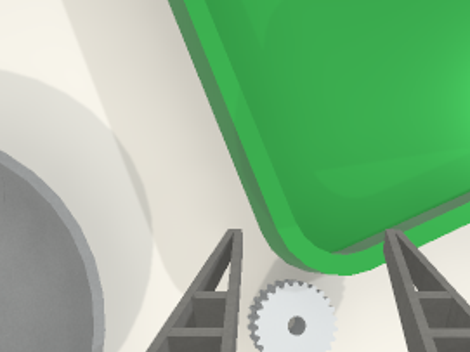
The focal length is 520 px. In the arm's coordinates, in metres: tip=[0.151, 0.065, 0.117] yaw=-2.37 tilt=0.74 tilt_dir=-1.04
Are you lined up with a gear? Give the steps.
Gear: at (304, 328)
Going straight down, the gripper lands at: (263, 242)
Error right in the image ≈ 0.011 m
Error up in the image ≈ -0.027 m
Image right, in the arm's axes = (cos(yaw), sin(yaw)) = (cos(-2.37), sin(-2.37)) = (-0.717, -0.697)
Image up, in the arm's axes = (-sin(yaw), cos(yaw)) = (0.697, -0.717)
Move = error right * image right + error up * image up = 0.011 * (-0.717, -0.697) + (-0.027) * (0.697, -0.717) = (-0.027, 0.012) m
New position = tip + move = (0.151, 0.065) + (-0.027, 0.012) = (0.124, 0.077) m
Length of the move = sqrt((-0.027)^2 + 0.012^2) = 0.030 m
Lined up (within 0.02 m)? 0.030 >= 0.02, so no
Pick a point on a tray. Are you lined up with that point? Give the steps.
Tray: at (384, 21)
Going straight down, the gripper lands at: (263, 242)
Error right in the image ≈ 0.048 m
Error up in the image ≈ 0.086 m
Image right, in the arm's axes = (cos(yaw), sin(yaw)) = (cos(-2.37), sin(-2.37)) = (-0.717, -0.697)
Image up, in the arm's axes = (-sin(yaw), cos(yaw)) = (0.697, -0.717)
Move = error right * image right + error up * image up = 0.048 * (-0.717, -0.697) + 0.086 * (0.697, -0.717) = (0.026, -0.095) m
New position = tip + move = (0.151, 0.065) + (0.026, -0.095) = (0.177, -0.030) m
Length of the move = sqrt(0.026^2 + (-0.095)^2) = 0.098 m
Lined up (within 0.02 m)? 0.098 >= 0.02, so no
